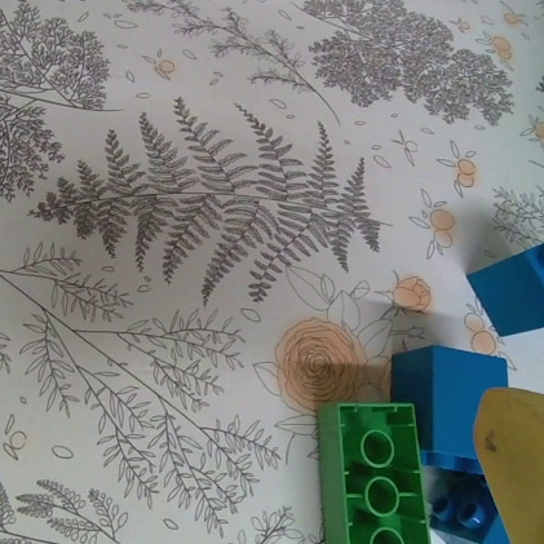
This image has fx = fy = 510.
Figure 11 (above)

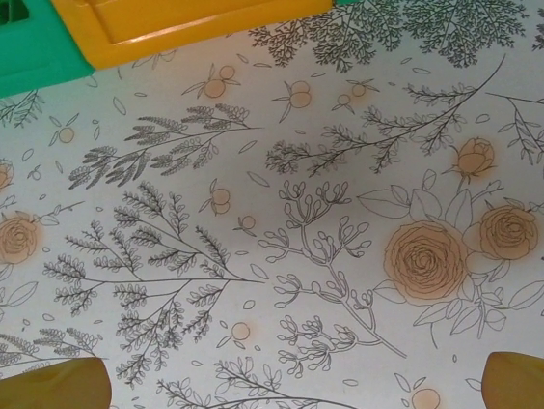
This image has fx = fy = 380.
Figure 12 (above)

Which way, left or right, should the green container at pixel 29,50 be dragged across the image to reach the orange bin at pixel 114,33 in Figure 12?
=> right
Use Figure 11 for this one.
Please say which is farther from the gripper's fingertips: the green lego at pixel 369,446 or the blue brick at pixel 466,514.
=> the blue brick
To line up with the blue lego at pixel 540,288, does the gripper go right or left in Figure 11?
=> right
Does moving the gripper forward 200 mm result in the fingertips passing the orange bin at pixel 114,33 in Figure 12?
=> yes
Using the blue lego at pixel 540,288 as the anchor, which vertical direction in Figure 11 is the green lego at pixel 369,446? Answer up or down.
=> down
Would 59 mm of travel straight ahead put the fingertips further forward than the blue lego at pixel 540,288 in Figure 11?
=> no
